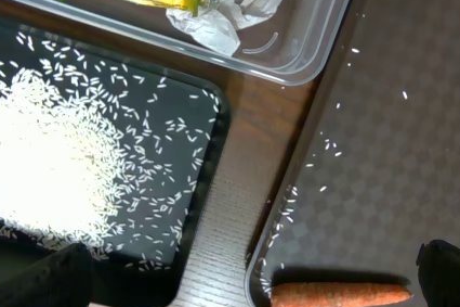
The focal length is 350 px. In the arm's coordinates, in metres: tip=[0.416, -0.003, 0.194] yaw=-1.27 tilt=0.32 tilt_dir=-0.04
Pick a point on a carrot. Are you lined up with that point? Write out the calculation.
Carrot: pixel (298, 298)
Where the gripper would land: (226, 139)
Offset right in the picture ≈ 0.062 m
Offset up in the picture ≈ -0.140 m
Picture right, in the arm's axes = (cos(yaw), sin(yaw)) = (cos(-1.27), sin(-1.27)) = (0.296, -0.955)
Picture up, in the arm's axes = (-sin(yaw), cos(yaw)) = (0.955, 0.296)
Move = offset right · picture right + offset up · picture up = 0.062 · (0.296, -0.955) + (-0.140) · (0.955, 0.296) = (-0.115, -0.101) m
Target = tip + move = (0.416, -0.003) + (-0.115, -0.101) = (0.301, -0.104) m
Length of the move = √((-0.115)² + (-0.101)²) = 0.153 m
Lined up (within 0.02 m)? 0.153 ≥ 0.02, so no
